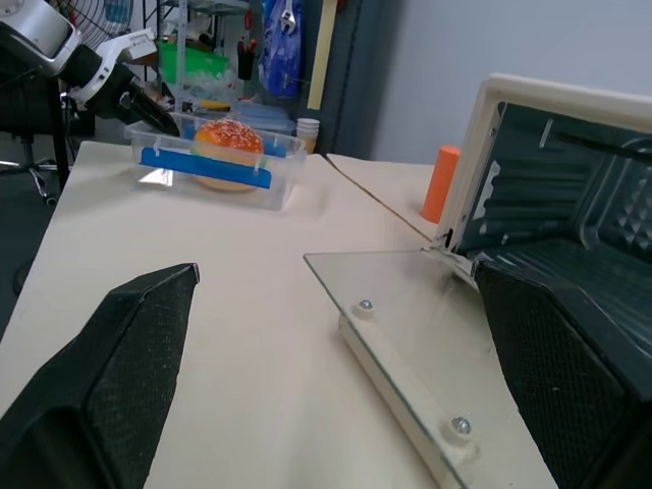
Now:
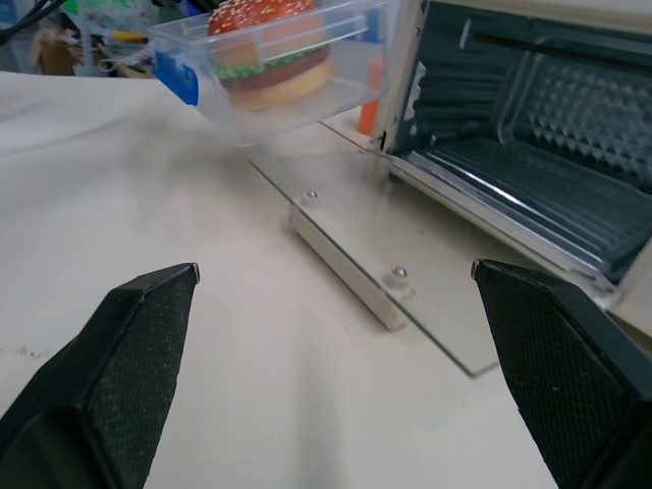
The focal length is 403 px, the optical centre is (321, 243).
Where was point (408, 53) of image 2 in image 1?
[481, 152]
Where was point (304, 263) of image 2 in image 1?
[349, 383]
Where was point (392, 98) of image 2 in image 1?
[461, 197]
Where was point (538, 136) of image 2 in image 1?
[630, 241]
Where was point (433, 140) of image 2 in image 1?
[505, 239]
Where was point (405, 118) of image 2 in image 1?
[475, 216]
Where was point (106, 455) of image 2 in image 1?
on the gripper
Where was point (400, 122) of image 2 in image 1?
[469, 220]
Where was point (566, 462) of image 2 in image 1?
on the gripper
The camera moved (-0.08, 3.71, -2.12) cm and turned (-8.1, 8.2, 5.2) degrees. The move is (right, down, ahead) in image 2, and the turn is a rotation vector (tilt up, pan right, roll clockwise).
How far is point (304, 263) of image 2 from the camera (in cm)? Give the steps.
In image 1: (349, 383)
Lens distortion: small
With the camera's turn undone = (349, 383) rotated by (8.1, -8.2, -5.2) degrees = (301, 321)
Disparity in y = 321 − 263 = 58 px
Pixels from centre = 321 − 243 = 78 px
Depth = (focal length × move down − pixels from centre × move ahead) / disparity = (403 × 3.71 − 78 × (-2.12)) / 58 = (1495.13 − (-165.36)) / 58 = 1660.49 / 58 = 28.6 cm
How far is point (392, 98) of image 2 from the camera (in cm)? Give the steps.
In image 1: (461, 197)
Lens distortion: small
With the camera's turn undone = (461, 197) rotated by (8.1, -8.2, -5.2) degrees = (395, 131)
Disparity in y = 131 − 98 = 33 px
Pixels from centre = 131 − 243 = -112 px
Depth = (focal length × move down − pixels from centre × move ahead) / disparity = (403 × 3.71 − (-112) × (-2.12)) / 33 = (1495.13 − 237.44) / 33 = 1257.69 / 33 = 38.1 cm
